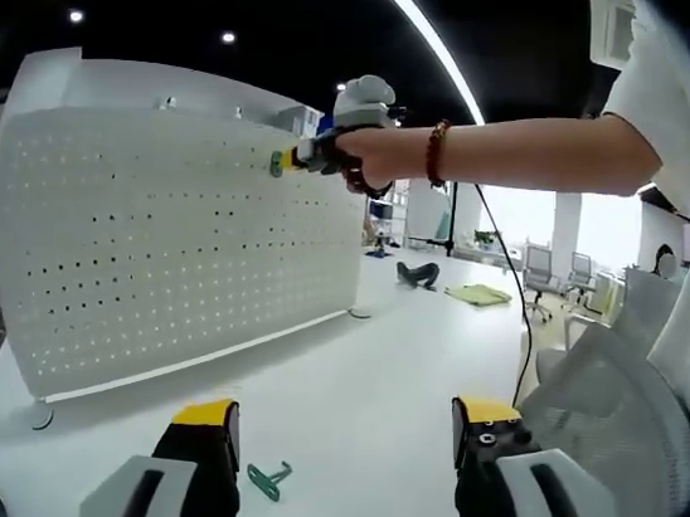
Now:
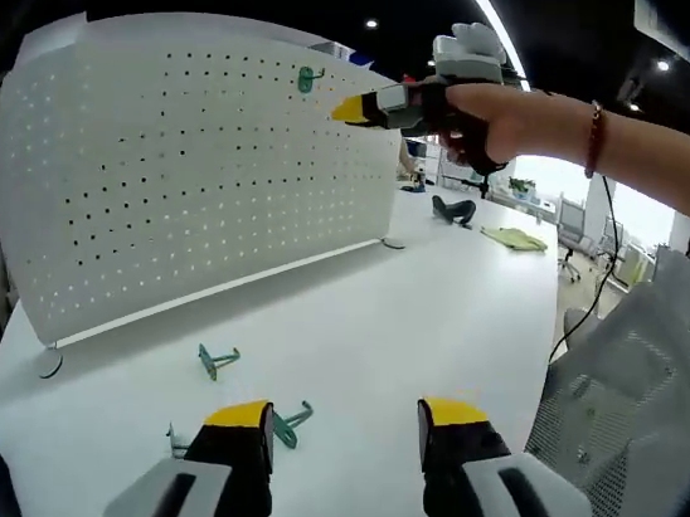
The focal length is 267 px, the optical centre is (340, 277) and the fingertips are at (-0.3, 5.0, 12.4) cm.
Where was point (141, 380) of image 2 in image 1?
[129, 441]
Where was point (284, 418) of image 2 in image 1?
[267, 475]
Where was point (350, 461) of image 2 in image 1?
[329, 511]
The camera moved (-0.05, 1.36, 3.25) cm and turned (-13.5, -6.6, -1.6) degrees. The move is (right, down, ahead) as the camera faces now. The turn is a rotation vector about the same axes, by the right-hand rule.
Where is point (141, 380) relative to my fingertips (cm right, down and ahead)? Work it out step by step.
In image 1: (129, 441)
Lens distortion: too large to triangulate
Depth ≈ 20.4 cm
Right of the camera ≈ -20.7 cm
Down from the camera ≈ 10.7 cm
From the fingertips = (right, down, depth) - fingertips = (-20.7, 10.7, 20.4) - (-0.3, 5.0, 12.4) = (-20.4, 5.7, 8.0) cm
Would the fingertips close on that exact spot? no
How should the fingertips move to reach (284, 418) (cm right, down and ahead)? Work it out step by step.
In image 1: (267, 475)
Lens distortion: too large to triangulate
Depth ≈ 20.4 cm
Right of the camera ≈ -4.9 cm
Down from the camera ≈ 12.2 cm
From the fingertips = (right, down, depth) - fingertips = (-4.9, 12.2, 20.4) - (-0.3, 5.0, 12.4) = (-4.6, 7.2, 8.0) cm
Would the fingertips close on that exact spot? no
